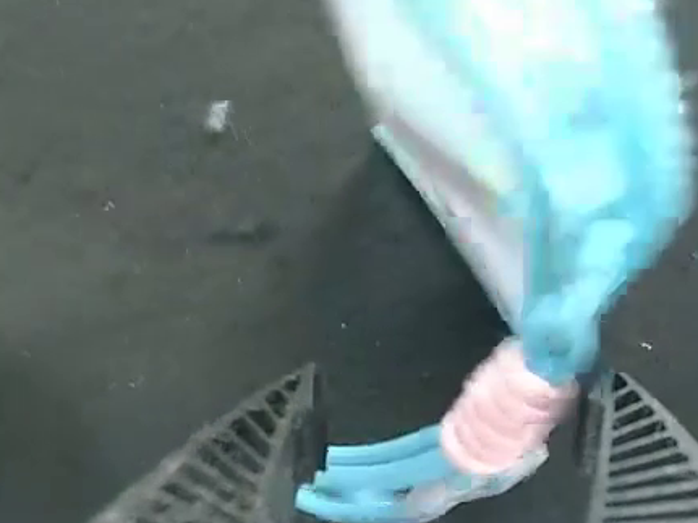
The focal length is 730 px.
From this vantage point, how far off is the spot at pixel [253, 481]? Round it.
10 cm
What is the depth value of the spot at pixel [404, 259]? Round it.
28 cm
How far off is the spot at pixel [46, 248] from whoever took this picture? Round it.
26 cm
